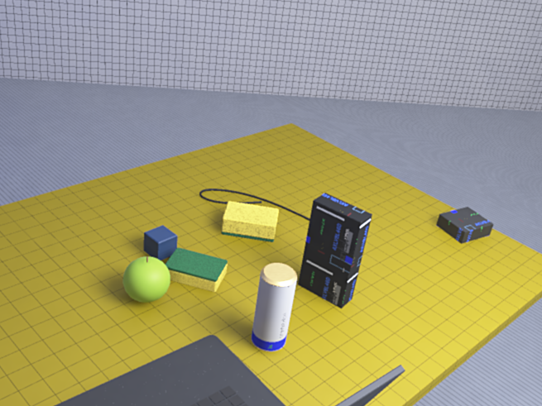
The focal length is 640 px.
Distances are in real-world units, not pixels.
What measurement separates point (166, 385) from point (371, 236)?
1.865 ft

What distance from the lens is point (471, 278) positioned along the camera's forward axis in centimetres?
121.3

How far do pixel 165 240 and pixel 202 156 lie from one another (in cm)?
41.5

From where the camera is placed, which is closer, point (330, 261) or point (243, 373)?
point (243, 373)

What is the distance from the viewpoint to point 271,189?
1.409 meters

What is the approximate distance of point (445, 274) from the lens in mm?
1215

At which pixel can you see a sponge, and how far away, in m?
[250, 222], 1.217 m

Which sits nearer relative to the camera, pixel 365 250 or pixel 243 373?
pixel 243 373

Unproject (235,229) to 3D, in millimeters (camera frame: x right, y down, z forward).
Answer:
(-68, 50, 1226)

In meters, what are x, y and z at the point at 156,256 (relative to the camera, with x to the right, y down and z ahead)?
(-0.200, 0.094, 1.133)

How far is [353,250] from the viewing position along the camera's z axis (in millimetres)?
1028

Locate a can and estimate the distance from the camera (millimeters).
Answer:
[273,307], 930 millimeters

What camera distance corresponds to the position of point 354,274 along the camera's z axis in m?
1.073

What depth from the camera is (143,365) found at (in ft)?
2.989

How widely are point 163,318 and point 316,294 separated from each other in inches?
10.49

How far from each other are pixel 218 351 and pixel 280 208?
45.6 cm

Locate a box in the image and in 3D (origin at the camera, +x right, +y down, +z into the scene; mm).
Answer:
(464,225), at (397, 46, 1321)

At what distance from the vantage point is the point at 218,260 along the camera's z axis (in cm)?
111.5

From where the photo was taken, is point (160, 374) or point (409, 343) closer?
point (160, 374)

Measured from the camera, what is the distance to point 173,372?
905 mm
